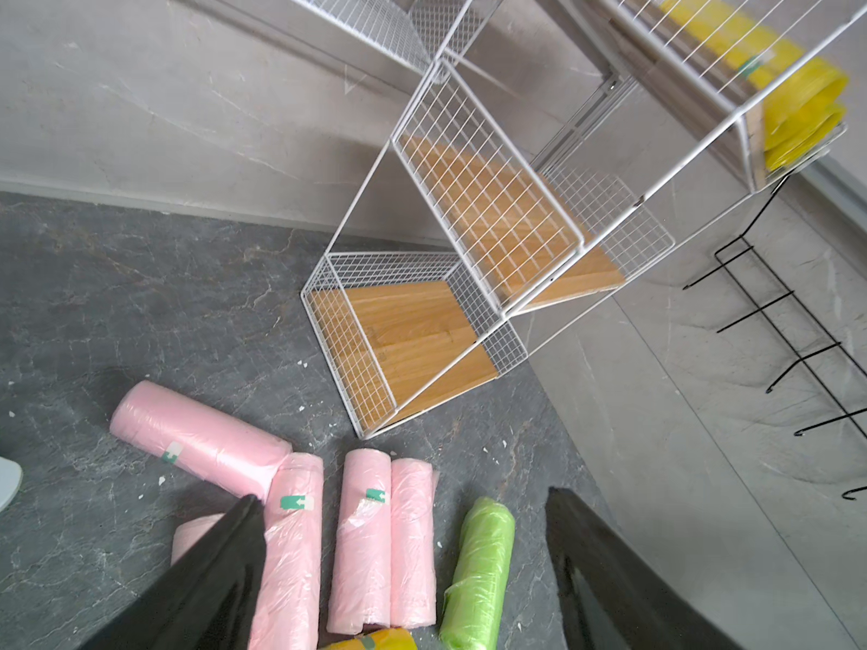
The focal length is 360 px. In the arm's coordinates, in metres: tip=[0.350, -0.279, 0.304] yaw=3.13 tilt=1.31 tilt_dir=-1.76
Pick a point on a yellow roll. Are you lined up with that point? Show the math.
Yellow roll: pixel (804, 111)
Going straight down, the gripper lands at: (196, 634)
Gap right in the image ≈ 0.231 m
Gap up in the image ≈ 0.244 m
Image right, in the arm's axes = (cos(yaw), sin(yaw)) = (cos(3.13), sin(3.13)) = (-1.000, 0.012)
Image up, in the arm's axes = (-sin(yaw), cos(yaw)) = (-0.012, -1.000)
Move = gap right · image right + gap up · image up = 0.231 · (-1.000, 0.012) + 0.244 · (-0.012, -1.000) = (-0.234, -0.241) m
New position = tip + move = (0.350, -0.279) + (-0.234, -0.241) = (0.116, -0.520) m
Length of the move = √((-0.234)² + (-0.241)²) = 0.336 m
Lined up (within 0.02 m)? 0.336 ≥ 0.02, so no
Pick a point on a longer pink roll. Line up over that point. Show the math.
Longer pink roll: pixel (414, 580)
Going straight down, the gripper lands at: (196, 634)
Gap right in the image ≈ 0.162 m
Gap up in the image ≈ 0.039 m
Image right, in the arm's axes = (cos(yaw), sin(yaw)) = (cos(3.13), sin(3.13)) = (-1.000, 0.012)
Image up, in the arm's axes = (-sin(yaw), cos(yaw)) = (-0.012, -1.000)
Move = gap right · image right + gap up · image up = 0.162 · (-1.000, 0.012) + 0.039 · (-0.012, -1.000) = (-0.162, -0.037) m
New position = tip + move = (0.350, -0.279) + (-0.162, -0.037) = (0.188, -0.316) m
Length of the move = √((-0.162)² + (-0.037)²) = 0.166 m
Lined up before the move (within 0.02 m)? 0.166 ≥ 0.02, so no
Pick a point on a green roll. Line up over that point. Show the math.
Green roll: pixel (475, 594)
Going straight down, the gripper lands at: (196, 634)
Gap right in the image ≈ 0.232 m
Gap up in the image ≈ 0.035 m
Image right, in the arm's axes = (cos(yaw), sin(yaw)) = (cos(3.13), sin(3.13)) = (-1.000, 0.012)
Image up, in the arm's axes = (-sin(yaw), cos(yaw)) = (-0.012, -1.000)
Move = gap right · image right + gap up · image up = 0.232 · (-1.000, 0.012) + 0.035 · (-0.012, -1.000) = (-0.232, -0.032) m
New position = tip + move = (0.350, -0.279) + (-0.232, -0.032) = (0.118, -0.311) m
Length of the move = √((-0.232)² + (-0.032)²) = 0.234 m
Lined up before the move (within 0.02 m)? 0.234 ≥ 0.02, so no
